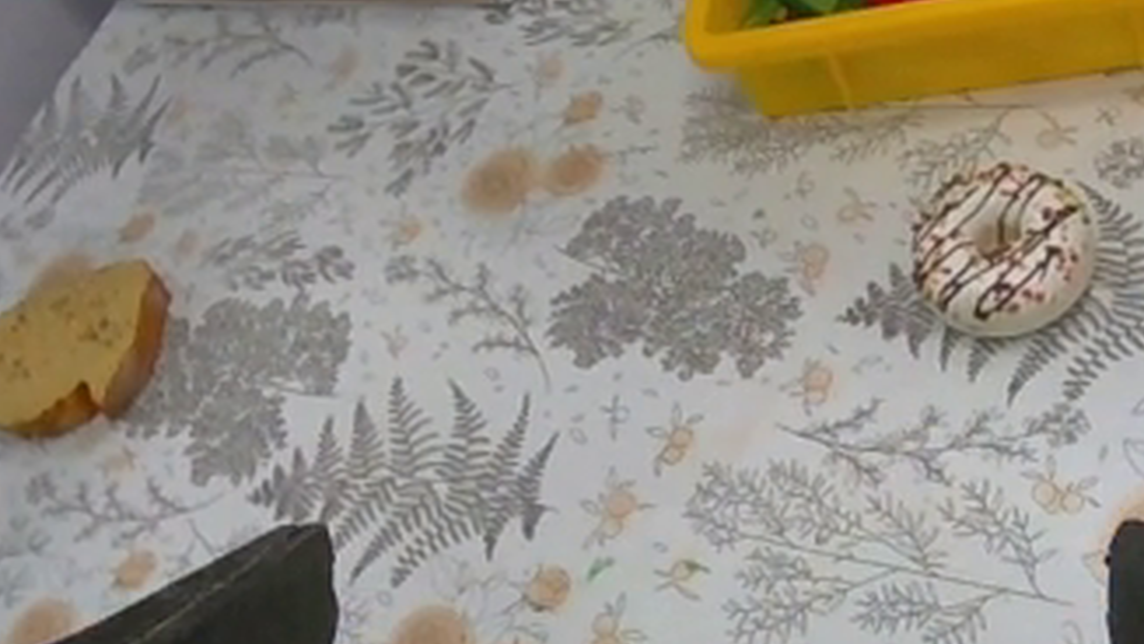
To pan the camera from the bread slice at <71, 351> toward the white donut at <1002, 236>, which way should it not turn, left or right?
Left

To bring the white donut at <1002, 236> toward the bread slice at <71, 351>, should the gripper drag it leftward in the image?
Yes

